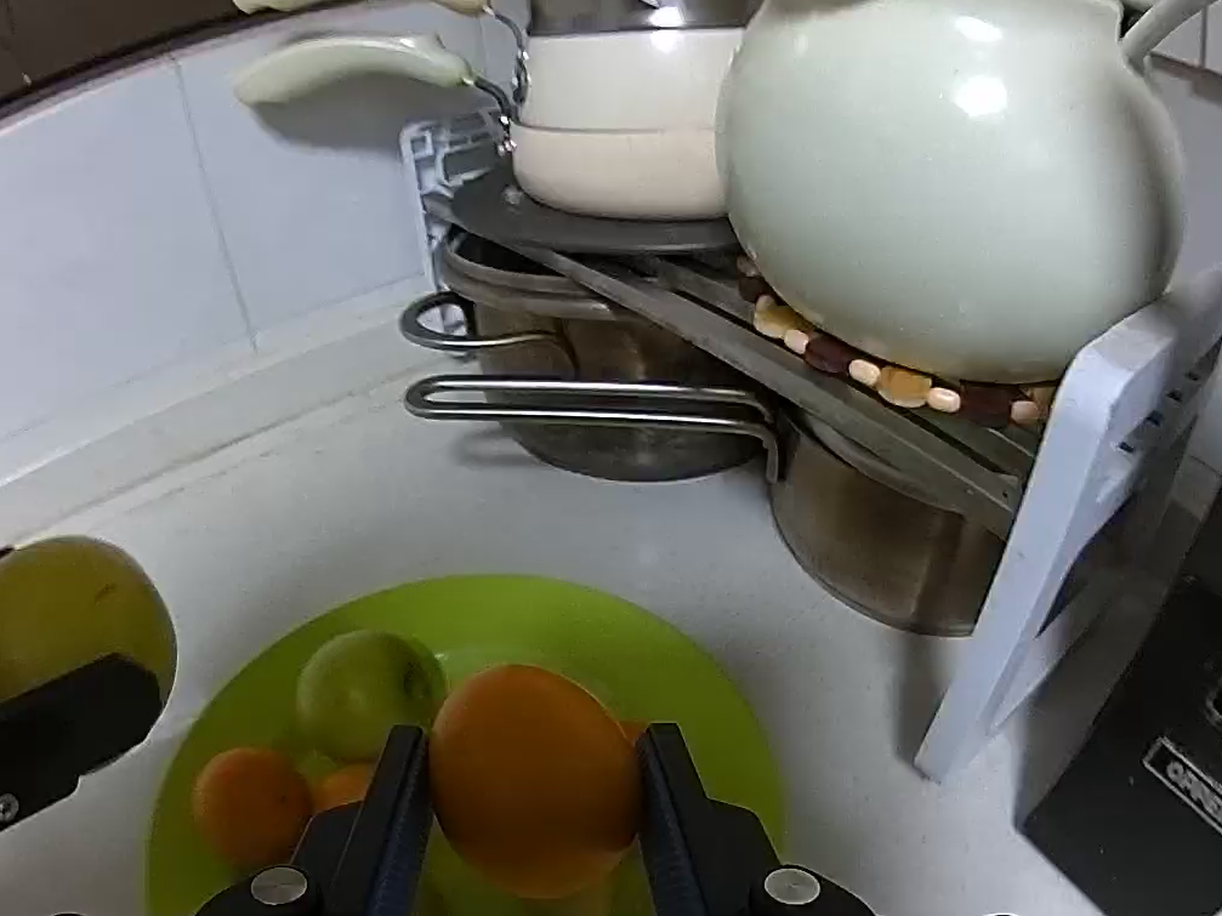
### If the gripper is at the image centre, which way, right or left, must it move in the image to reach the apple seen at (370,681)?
left

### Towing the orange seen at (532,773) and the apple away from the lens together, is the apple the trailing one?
no

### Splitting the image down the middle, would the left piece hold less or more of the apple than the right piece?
more

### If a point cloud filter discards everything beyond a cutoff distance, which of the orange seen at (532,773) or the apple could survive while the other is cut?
the orange

